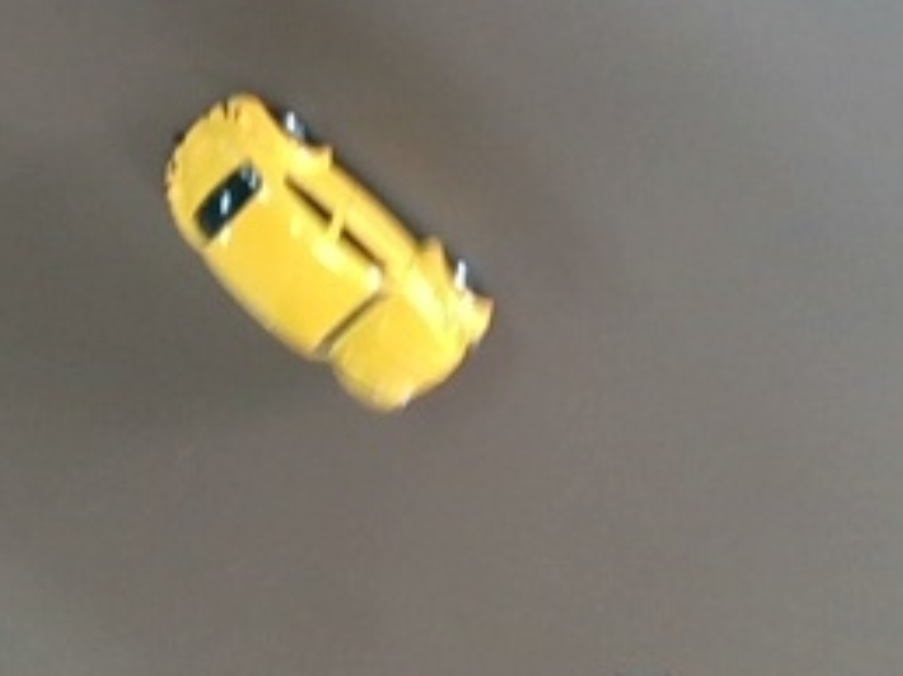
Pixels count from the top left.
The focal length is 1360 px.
The distance from the camera to the yellow beetle car at <372, 299> is 386 millimeters.
The longest visible dimension of the yellow beetle car at <372, 299> is 105 millimeters.
To fit around the yellow beetle car at <372, 299>, the fingers should spread 48 millimeters.
